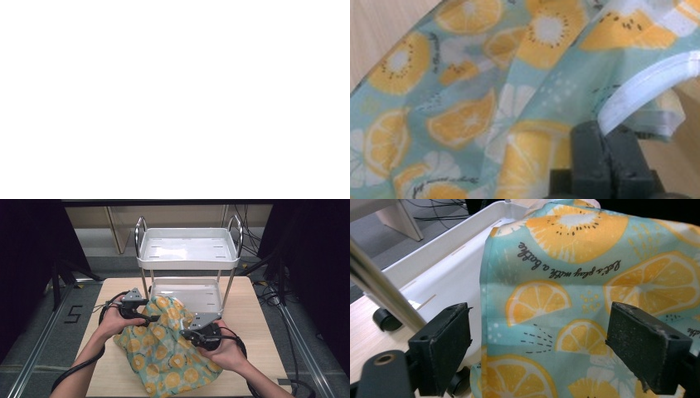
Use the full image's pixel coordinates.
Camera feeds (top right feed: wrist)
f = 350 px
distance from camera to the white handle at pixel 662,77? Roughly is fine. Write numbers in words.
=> Twelve centimetres
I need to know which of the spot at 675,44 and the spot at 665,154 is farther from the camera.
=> The spot at 665,154
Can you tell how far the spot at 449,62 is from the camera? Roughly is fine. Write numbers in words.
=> Twenty-seven centimetres
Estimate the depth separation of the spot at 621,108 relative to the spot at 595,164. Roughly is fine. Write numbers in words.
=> Three centimetres
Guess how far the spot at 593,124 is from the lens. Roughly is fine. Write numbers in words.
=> Eleven centimetres
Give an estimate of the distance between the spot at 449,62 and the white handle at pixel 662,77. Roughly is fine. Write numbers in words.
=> Eighteen centimetres
